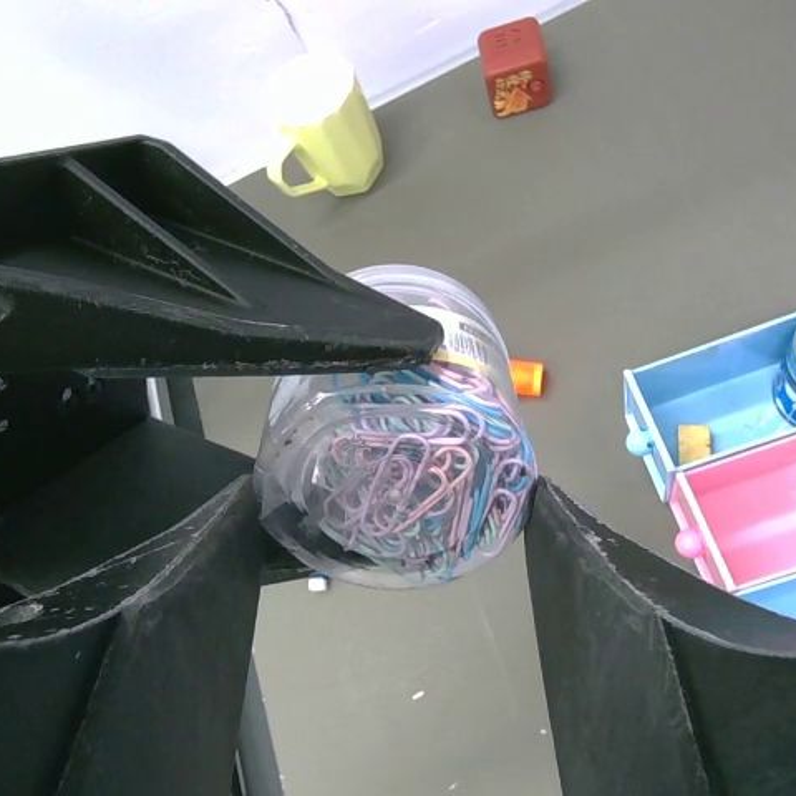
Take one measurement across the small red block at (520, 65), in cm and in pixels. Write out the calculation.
Real size ~ 5.6 cm
Endpoints: (484, 74), (547, 60)
Apparent size = sqrt((547 - 484)**2 + (74 - 60)**2) = 65 px
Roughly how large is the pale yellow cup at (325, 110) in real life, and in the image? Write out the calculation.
Real size ~ 11.3 cm
Endpoints: (325, 55), (325, 189)
Apparent size = 189 - 55 = 134 px
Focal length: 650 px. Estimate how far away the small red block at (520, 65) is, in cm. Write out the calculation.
Depth = focal length * real size / apparent size = 650 * 5.6 / 65 = 56.0 cm
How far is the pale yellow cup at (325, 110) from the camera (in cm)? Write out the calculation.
Depth = focal length * real size / apparent size = 650 * 11.3 / 134 = 54.8 cm
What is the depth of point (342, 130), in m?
0.554
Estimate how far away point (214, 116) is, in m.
0.710
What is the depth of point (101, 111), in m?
0.664
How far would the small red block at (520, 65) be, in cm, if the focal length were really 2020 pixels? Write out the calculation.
Depth = focal length * real size / apparent size = 2020 * 5.6 / 65 = 174.0 cm
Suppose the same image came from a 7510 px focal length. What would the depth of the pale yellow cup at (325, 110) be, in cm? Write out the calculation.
Depth = focal length * real size / apparent size = 7510 * 11.3 / 134 = 633.3 cm
